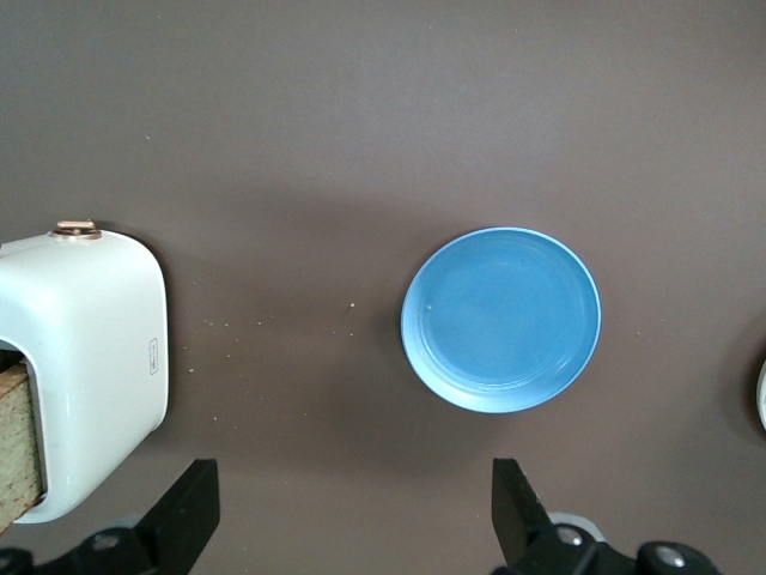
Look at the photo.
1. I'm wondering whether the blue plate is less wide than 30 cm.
Yes.
